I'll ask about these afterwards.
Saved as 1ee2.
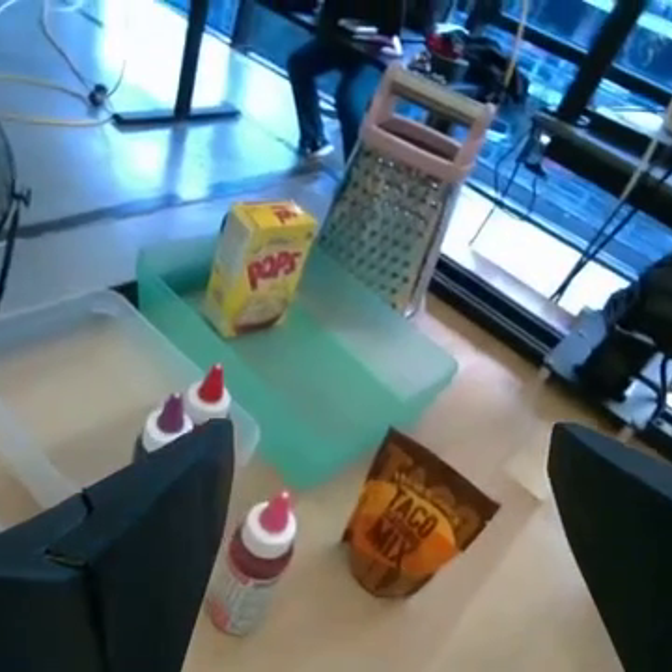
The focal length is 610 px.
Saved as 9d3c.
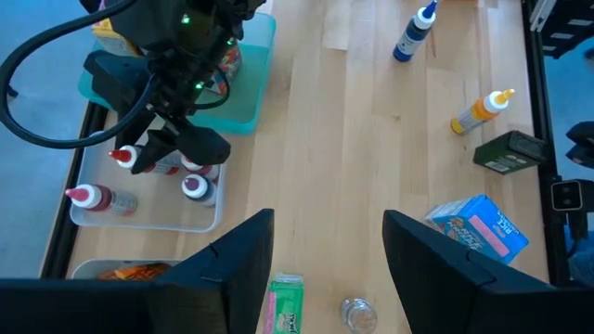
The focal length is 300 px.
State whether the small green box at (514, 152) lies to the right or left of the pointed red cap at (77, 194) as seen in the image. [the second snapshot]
right
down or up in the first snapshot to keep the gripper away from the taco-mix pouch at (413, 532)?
up
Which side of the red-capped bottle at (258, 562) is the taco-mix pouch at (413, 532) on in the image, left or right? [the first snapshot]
right
